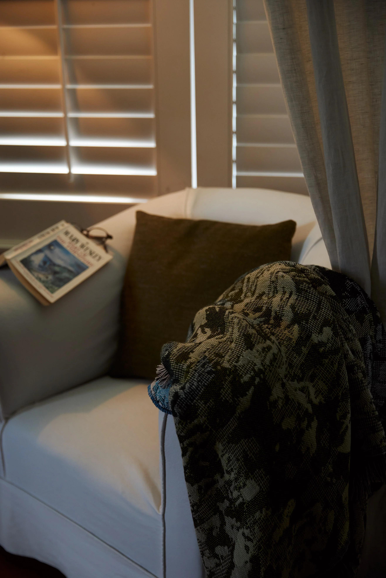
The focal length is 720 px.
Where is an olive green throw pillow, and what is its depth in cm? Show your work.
Pixel: (183, 278)
Edges: (110, 372), (293, 221)
Apparent size = sqrt((293 - 110)**2 + (372 - 221)**2) = 237 px
True size ~ 64.9 cm
Distance from the camera = focal length * true size / apparent size = 720 * 64.9 / 237 = 197.2 cm
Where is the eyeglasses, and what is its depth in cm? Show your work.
Pixel: (96, 235)
Edges: (73, 224), (107, 240)
Apparent size = sqrt((107 - 73)**2 + (240 - 224)**2) = 38 px
True size ~ 11.3 cm
Distance from the camera = focal length * true size / apparent size = 720 * 11.3 / 38 = 214.1 cm
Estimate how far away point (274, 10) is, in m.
1.425
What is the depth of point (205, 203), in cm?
216.2
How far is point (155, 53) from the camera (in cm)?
230.2
